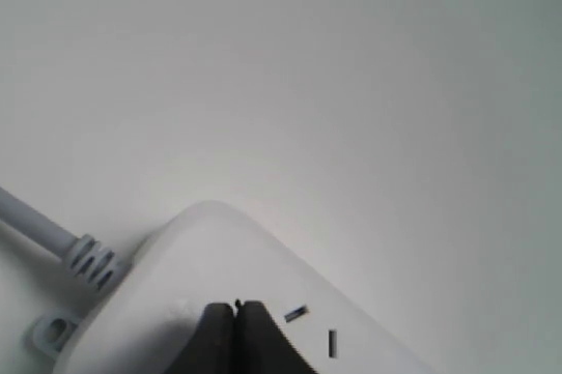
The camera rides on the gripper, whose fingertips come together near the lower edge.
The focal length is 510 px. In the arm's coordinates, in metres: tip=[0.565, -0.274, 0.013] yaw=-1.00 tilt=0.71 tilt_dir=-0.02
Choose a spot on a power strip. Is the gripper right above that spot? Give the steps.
Power strip: pixel (211, 256)
Spot straight below the gripper: (173, 355)
Error right in the image ≈ -0.002 m
Error up in the image ≈ 0.026 m
Image right, in the arm's axes = (cos(yaw), sin(yaw)) = (cos(-1.00), sin(-1.00)) = (0.540, -0.841)
Image up, in the arm's axes = (-sin(yaw), cos(yaw)) = (0.841, 0.540)
Move = error right × image right + error up × image up = -0.002 × (0.540, -0.841) + 0.026 × (0.841, 0.540) = (0.021, 0.016) m
Goal = tip + move = (0.565, -0.274) + (0.021, 0.016) = (0.586, -0.258) m
Distance to move = √(0.021² + 0.016²) = 0.026 m
Lined up (within 0.02 m)? 0.026 ≥ 0.02, so no
